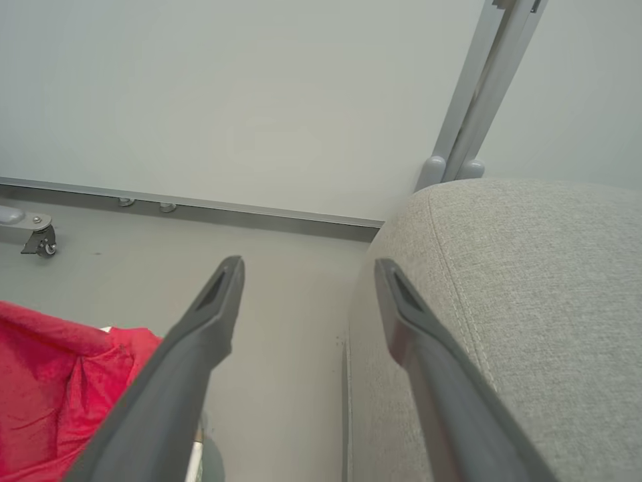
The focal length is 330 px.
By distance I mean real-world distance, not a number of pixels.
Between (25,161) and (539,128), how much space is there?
1052mm

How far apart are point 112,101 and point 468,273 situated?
0.676 metres

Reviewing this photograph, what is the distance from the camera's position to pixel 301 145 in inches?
25.17

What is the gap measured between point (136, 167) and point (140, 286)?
0.843ft

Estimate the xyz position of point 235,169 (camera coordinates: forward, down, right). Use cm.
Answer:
(68.0, -14.9, -17.7)

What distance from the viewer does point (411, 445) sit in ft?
0.660

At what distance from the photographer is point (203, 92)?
58.5 cm

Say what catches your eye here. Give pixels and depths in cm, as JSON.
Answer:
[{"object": "seat", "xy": [538, 302], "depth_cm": 21.9}, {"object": "vertical metal post", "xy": [489, 100], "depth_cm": 57.3}]

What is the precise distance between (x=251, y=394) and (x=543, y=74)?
2.256 ft

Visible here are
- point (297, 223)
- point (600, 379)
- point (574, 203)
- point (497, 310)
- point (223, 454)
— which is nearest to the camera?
point (600, 379)

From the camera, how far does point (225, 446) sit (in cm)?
44.2

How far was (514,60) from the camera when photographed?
53.9 centimetres

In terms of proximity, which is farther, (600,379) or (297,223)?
(297,223)

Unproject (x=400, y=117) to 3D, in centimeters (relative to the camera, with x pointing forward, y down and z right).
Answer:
(59.8, -21.4, 13.7)

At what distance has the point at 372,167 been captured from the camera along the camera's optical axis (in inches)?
25.99

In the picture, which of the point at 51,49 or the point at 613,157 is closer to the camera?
the point at 51,49

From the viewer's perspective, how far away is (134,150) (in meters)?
0.666

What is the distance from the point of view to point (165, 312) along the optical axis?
1.971 ft
